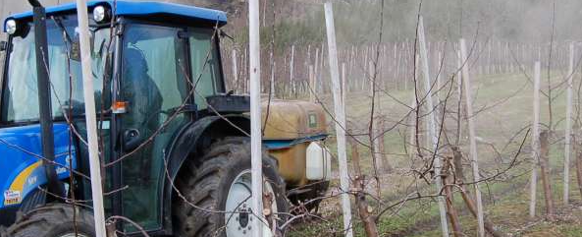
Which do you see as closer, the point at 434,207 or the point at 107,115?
the point at 107,115

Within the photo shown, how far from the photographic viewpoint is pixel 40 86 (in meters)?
4.83

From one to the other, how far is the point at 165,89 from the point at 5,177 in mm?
1401

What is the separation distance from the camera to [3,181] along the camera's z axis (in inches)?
196

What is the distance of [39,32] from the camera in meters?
4.40

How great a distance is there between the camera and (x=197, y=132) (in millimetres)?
5937

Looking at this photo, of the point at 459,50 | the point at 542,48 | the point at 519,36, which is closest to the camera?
the point at 459,50

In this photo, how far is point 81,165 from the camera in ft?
17.4

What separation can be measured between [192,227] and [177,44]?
1.39 metres

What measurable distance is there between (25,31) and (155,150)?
126 centimetres

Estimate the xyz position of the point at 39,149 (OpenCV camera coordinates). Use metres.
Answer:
(-1.65, 0.20, 5.22)

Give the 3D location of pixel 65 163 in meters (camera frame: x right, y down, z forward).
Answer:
(-1.48, 0.30, 5.23)

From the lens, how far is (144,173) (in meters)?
5.69

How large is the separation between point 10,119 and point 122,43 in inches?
39.4

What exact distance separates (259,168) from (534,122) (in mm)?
4844

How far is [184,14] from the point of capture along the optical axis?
599cm

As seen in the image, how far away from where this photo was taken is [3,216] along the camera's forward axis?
196 inches

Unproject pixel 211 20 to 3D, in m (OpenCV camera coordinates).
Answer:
(-0.63, -0.77, 6.39)

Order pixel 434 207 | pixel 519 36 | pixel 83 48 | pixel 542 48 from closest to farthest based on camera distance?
pixel 83 48 → pixel 434 207 → pixel 542 48 → pixel 519 36

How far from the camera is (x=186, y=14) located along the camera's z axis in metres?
6.03

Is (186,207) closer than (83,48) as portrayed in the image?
No

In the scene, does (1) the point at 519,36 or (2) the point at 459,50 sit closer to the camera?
(2) the point at 459,50

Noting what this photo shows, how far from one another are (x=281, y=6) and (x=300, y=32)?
32287 millimetres
